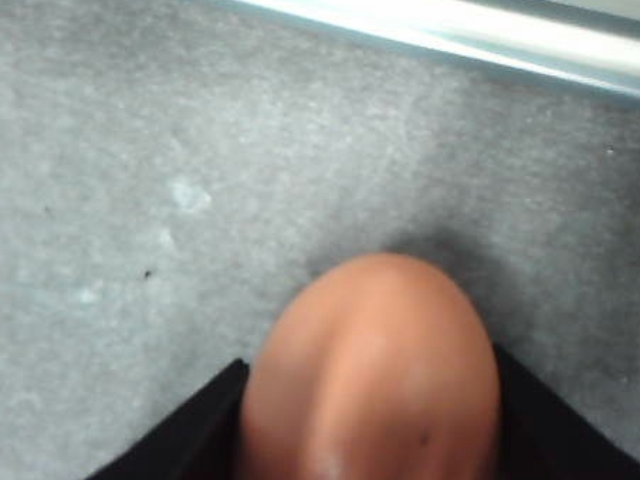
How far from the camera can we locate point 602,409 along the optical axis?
12.1cm

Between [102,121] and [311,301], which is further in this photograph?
[102,121]

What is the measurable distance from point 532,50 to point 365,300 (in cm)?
5.1

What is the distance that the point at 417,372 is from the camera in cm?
8.9

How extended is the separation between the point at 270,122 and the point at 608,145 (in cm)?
7.2

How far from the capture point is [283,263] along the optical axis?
0.137 metres

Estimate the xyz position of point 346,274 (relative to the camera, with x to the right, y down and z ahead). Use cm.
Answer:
(0.4, 0.6, 10.4)

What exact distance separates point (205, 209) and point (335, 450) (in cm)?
7.2

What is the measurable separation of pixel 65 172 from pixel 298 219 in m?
0.055

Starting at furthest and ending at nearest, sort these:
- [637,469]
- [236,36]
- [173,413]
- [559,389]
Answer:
1. [236,36]
2. [559,389]
3. [173,413]
4. [637,469]

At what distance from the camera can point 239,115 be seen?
0.474 ft

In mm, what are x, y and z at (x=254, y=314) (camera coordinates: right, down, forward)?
(-14, 16, 136)

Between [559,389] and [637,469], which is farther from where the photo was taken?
[559,389]

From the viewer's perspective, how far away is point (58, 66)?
15.5 centimetres

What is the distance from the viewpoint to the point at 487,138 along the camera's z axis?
0.133 m

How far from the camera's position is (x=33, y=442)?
14.0cm

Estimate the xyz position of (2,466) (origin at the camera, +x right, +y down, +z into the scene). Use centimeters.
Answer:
(-6.6, 4.7, 14.1)

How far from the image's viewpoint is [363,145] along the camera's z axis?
0.138 m

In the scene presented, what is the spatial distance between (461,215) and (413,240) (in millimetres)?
11

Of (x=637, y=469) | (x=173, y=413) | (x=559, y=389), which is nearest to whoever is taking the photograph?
(x=637, y=469)

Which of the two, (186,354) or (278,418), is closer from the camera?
(278,418)

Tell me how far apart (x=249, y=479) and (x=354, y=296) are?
0.030m

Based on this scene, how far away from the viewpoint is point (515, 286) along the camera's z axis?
0.127 metres
